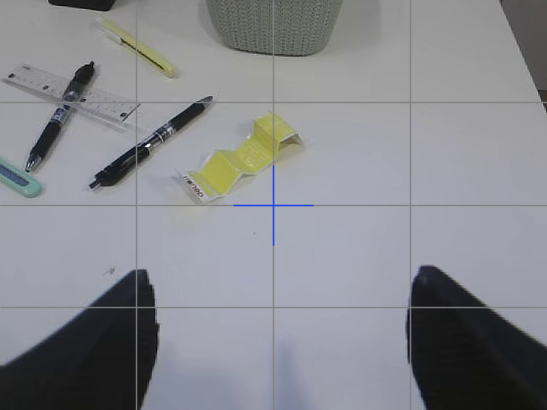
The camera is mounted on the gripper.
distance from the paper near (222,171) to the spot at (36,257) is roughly 6 inches
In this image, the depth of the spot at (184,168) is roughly 17 inches.
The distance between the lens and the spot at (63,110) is 18 inches.
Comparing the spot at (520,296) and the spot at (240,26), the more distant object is the spot at (240,26).
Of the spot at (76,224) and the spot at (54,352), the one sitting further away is the spot at (76,224).
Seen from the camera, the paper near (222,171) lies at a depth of 17 inches.
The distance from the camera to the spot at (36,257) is 15 inches.
